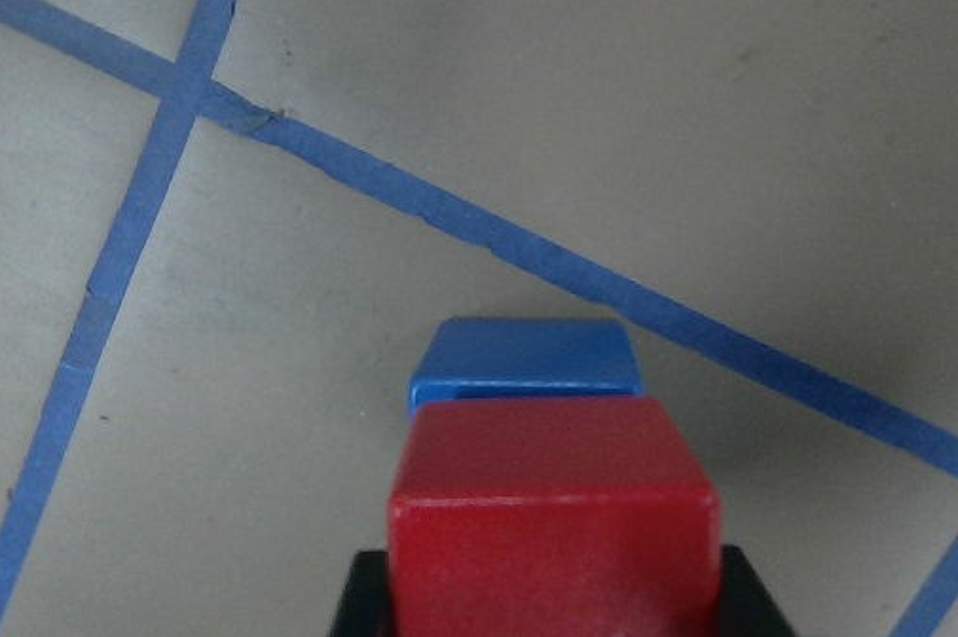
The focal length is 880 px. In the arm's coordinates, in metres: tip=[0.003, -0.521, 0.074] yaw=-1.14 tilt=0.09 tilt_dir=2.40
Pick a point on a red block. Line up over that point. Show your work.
Red block: at (554, 524)
Going straight down, the gripper lands at: (544, 596)
Error right in the image ~ 0.002 m
Error up in the image ~ 0.023 m
Image right, in the arm's axes = (cos(yaw), sin(yaw)) = (cos(-1.14), sin(-1.14)) = (0.418, -0.909)
Image up, in the arm's axes = (-sin(yaw), cos(yaw)) = (0.909, 0.418)
Move = error right * image right + error up * image up = 0.002 * (0.418, -0.909) + 0.023 * (0.909, 0.418) = (0.022, 0.008) m
Goal = tip + move = (0.003, -0.521) + (0.022, 0.008) = (0.025, -0.513) m
Distance to move = sqrt(0.022**2 + 0.008**2) = 0.023 m
Lined up before the move (within 0.02 m)? 0.023 >= 0.02, so no
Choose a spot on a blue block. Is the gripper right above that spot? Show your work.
Blue block: at (479, 359)
Going straight down, the gripper lands at: (544, 596)
Error right in the image ~ -0.015 m
Error up in the image ~ 0.034 m
Image right, in the arm's axes = (cos(yaw), sin(yaw)) = (cos(-1.14), sin(-1.14)) = (0.418, -0.909)
Image up, in the arm's axes = (-sin(yaw), cos(yaw)) = (0.909, 0.418)
Move = error right * image right + error up * image up = -0.015 * (0.418, -0.909) + 0.034 * (0.909, 0.418) = (0.025, 0.028) m
Goal = tip + move = (0.003, -0.521) + (0.025, 0.028) = (0.028, -0.493) m
Distance to move = sqrt(0.025**2 + 0.028**2) = 0.038 m
Lined up (within 0.02 m)? 0.038 >= 0.02, so no
